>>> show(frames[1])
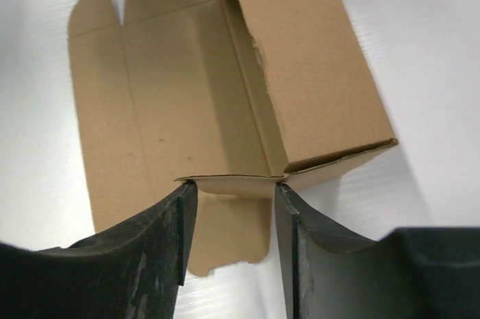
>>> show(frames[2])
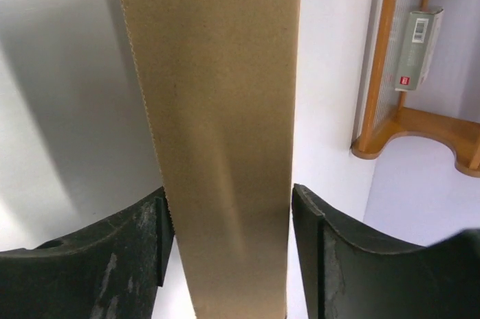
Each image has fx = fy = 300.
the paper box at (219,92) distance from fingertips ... 6.3 centimeters
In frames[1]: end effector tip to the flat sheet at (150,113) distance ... 12.8 centimeters
